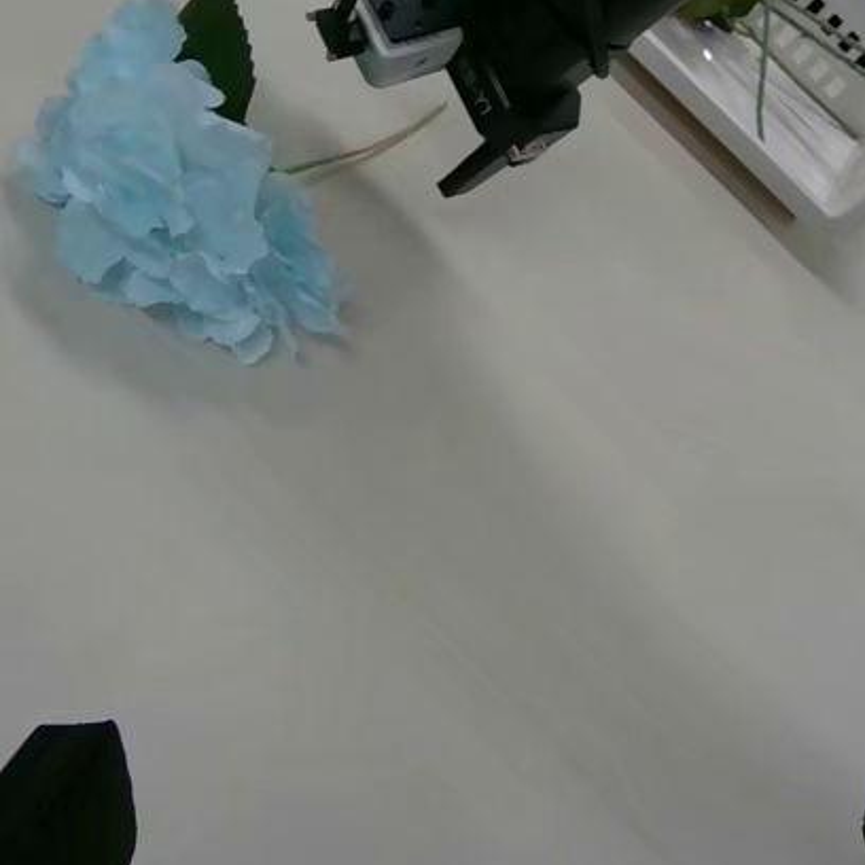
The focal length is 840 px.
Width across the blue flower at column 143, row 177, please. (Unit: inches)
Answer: 5.6 in
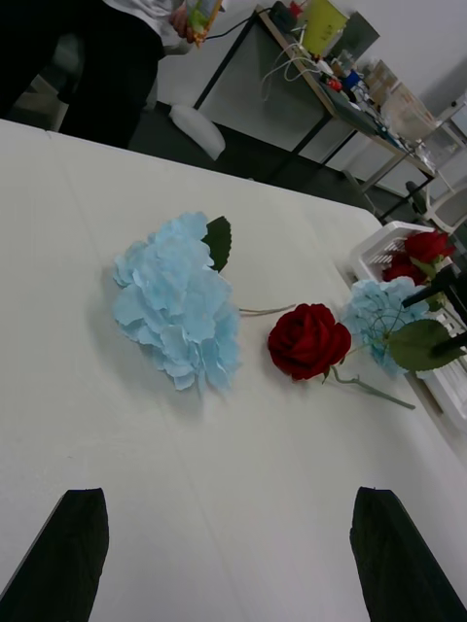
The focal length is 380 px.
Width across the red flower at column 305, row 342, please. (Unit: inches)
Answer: 3.4 in
